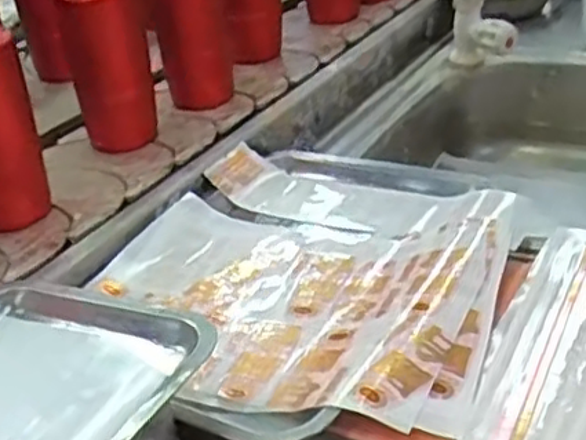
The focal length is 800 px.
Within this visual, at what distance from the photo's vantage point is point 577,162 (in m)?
0.955

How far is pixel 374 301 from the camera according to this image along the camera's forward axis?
0.574 meters

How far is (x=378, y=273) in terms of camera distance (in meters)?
0.609

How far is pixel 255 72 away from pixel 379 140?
182mm

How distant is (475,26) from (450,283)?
515 mm

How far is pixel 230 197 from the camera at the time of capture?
0.750m

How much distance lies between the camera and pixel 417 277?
1.903 feet

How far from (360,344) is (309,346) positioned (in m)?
0.039

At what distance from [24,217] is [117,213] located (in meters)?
0.090

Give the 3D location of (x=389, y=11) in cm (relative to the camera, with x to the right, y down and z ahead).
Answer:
(13.9, -30.0, 116.9)

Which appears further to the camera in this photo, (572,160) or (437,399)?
(572,160)

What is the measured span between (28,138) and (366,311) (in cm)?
34.0

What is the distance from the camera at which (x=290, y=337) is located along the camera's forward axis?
1.848ft

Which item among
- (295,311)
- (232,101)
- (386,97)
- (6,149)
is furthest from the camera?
(386,97)

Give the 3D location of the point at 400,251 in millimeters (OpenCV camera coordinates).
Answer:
(85, 25, 631)

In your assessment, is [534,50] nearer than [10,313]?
No

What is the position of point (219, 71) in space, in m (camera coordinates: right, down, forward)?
(-0.082, -0.166, 0.897)

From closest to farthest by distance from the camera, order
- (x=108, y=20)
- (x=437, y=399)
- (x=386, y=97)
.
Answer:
(x=437, y=399)
(x=108, y=20)
(x=386, y=97)

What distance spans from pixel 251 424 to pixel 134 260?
0.704 ft

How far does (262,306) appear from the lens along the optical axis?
0.599 metres

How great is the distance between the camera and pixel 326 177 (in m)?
0.749

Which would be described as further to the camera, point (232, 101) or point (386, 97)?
point (386, 97)

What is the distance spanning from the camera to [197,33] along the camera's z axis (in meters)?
0.861
